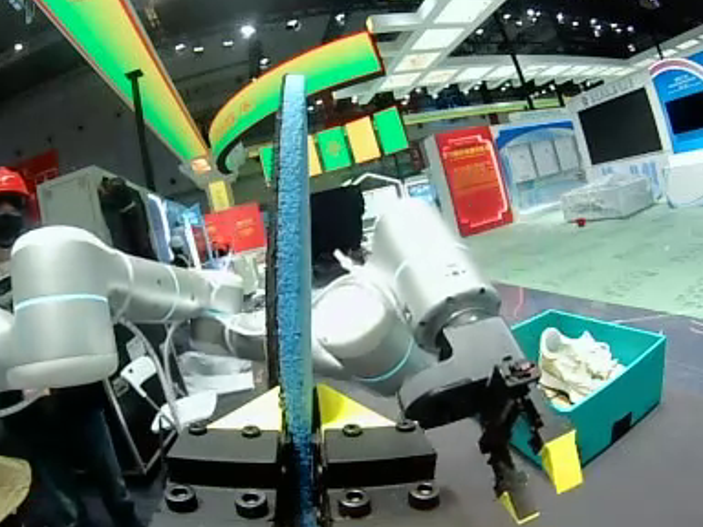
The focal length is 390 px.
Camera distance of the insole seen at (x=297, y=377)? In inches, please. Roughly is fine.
4
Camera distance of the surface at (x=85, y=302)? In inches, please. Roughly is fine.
14
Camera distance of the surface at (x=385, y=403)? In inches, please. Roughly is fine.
38
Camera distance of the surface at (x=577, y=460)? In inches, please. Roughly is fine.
8
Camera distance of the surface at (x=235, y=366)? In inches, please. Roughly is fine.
150
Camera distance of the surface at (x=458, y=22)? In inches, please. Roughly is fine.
284
